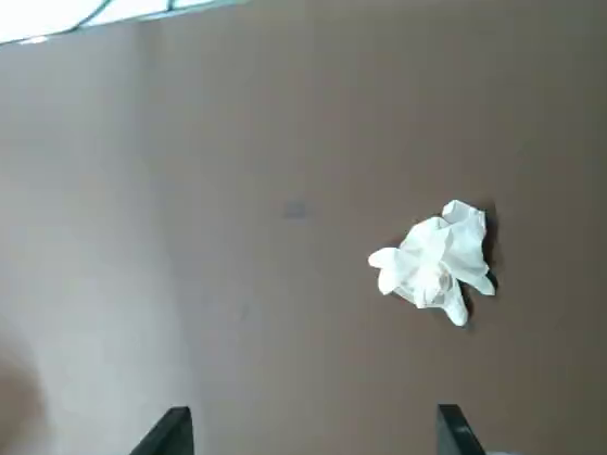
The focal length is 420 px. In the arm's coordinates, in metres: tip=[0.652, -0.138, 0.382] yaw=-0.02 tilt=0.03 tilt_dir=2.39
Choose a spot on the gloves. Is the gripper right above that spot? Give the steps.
Gloves: pixel (437, 262)
Where the gripper would land: (342, 276)
Gap right in the image ≈ 0.116 m
Gap up in the image ≈ 0.020 m
Image right, in the arm's axes = (cos(yaw), sin(yaw)) = (cos(-0.02), sin(-0.02)) = (1.000, -0.020)
Image up, in the arm's axes = (-sin(yaw), cos(yaw)) = (0.020, 1.000)
Move = gap right * image right + gap up * image up = 0.116 * (1.000, -0.020) + 0.020 * (0.020, 1.000) = (0.116, 0.018) m
Target = tip + move = (0.652, -0.138) + (0.116, 0.018) = (0.768, -0.120) m
Distance to move = sqrt(0.116^2 + 0.018^2) = 0.117 m
Lined up (within 0.02 m)? 0.117 >= 0.02, so no
